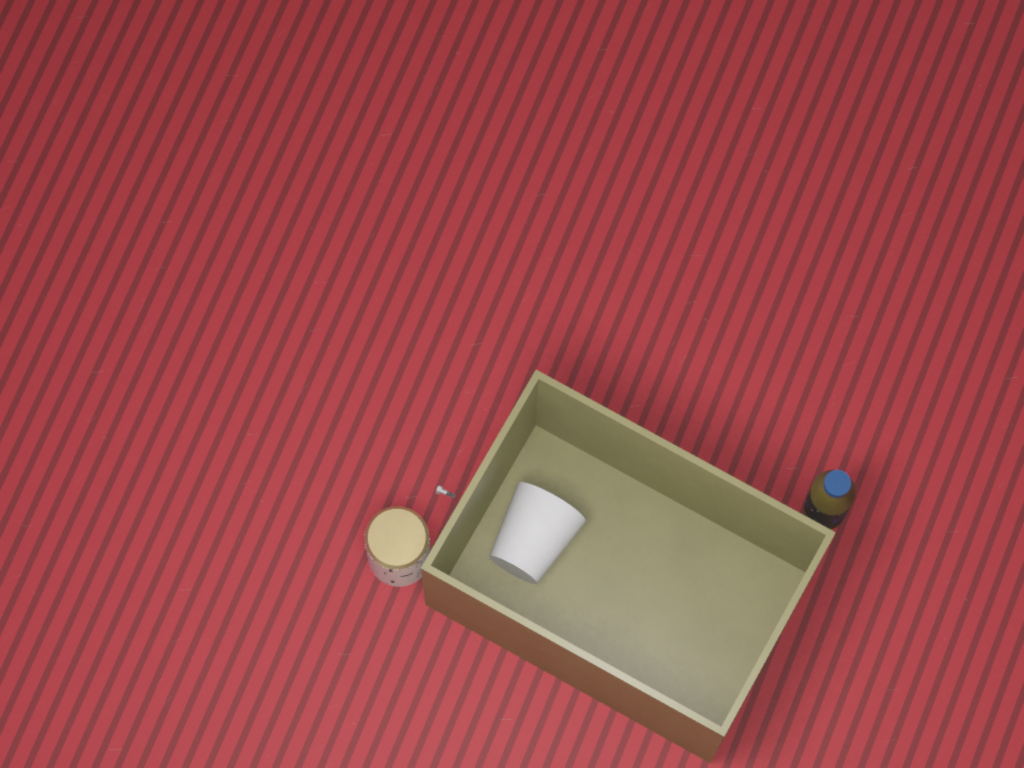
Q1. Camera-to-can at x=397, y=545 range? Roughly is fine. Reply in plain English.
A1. It's 12 ft away.

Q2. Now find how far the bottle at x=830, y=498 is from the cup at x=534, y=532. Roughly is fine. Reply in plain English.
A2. Close to 1 ft.

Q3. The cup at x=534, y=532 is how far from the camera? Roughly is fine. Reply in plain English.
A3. Looks like 12 ft.

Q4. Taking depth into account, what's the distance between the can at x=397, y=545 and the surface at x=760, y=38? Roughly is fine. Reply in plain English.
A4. Just about 3 ft.

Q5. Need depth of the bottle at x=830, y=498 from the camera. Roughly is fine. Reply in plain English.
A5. Close to 12 ft.

